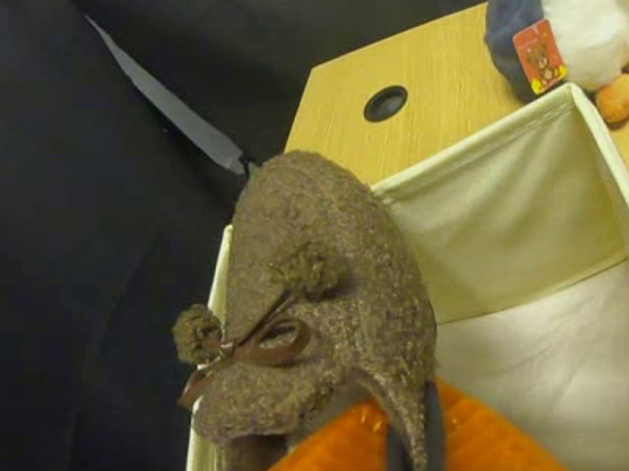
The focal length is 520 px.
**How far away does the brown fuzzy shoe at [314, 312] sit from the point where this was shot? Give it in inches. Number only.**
5.8

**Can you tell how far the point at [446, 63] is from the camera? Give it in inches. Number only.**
20.2

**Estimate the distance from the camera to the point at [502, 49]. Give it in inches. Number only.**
12.6

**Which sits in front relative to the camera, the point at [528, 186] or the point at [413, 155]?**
point at [528, 186]

